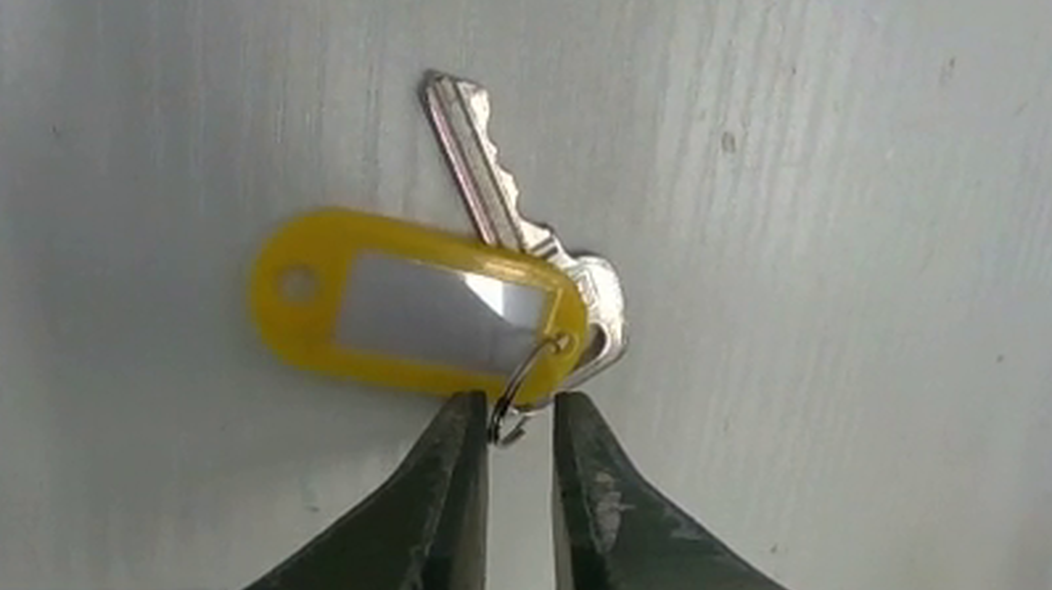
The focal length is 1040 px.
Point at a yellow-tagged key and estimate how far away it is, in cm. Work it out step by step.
Position in the image: (384, 300)
Edge pixels: (252, 272), (583, 343)
Size in the image = √((583 − 252)² + (343 − 272)²) = 339 px
Real size ≈ 4.8 cm
Depth = focal length × real size / size in the image = 1040 × 4.8 / 339 = 14.7 cm
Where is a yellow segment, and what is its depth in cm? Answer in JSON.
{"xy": [307, 268], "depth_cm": 13.2}
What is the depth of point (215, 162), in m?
0.126
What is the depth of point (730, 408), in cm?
17.5
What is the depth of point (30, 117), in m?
0.116
